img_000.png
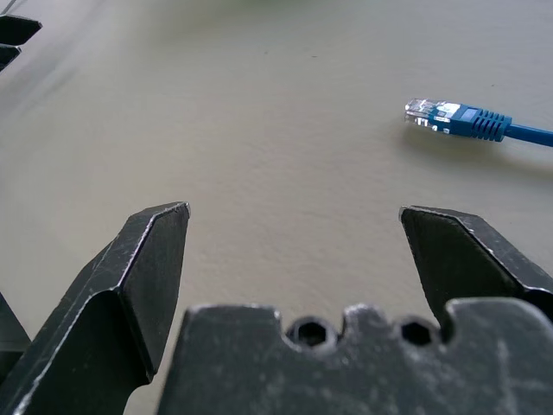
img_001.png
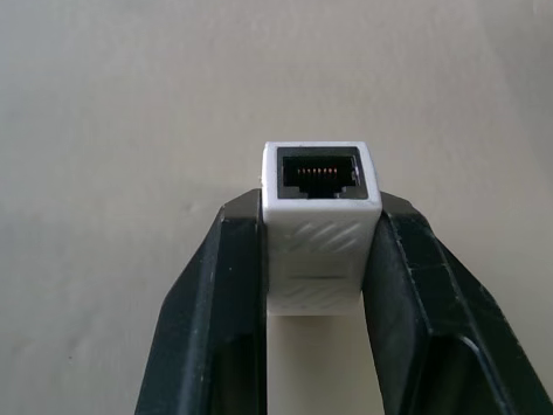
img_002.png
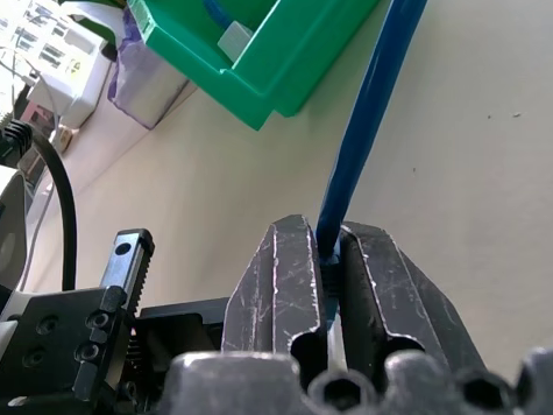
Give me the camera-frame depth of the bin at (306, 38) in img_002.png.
22.4 centimetres.
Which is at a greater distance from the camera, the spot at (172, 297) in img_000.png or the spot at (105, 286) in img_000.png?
The spot at (172, 297) in img_000.png.
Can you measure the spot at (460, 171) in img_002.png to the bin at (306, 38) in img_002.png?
11.1 centimetres.
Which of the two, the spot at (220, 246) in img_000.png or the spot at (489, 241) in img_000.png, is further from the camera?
The spot at (220, 246) in img_000.png.
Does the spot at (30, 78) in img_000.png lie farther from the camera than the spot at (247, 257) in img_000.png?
Yes.
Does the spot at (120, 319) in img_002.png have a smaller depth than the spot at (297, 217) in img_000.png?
Yes.
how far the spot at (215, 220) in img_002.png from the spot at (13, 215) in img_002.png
15.4 centimetres.
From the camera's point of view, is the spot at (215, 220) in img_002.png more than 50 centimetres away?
No.
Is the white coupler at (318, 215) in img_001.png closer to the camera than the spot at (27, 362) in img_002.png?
Yes.
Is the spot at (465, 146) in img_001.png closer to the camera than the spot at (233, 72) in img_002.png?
Yes.
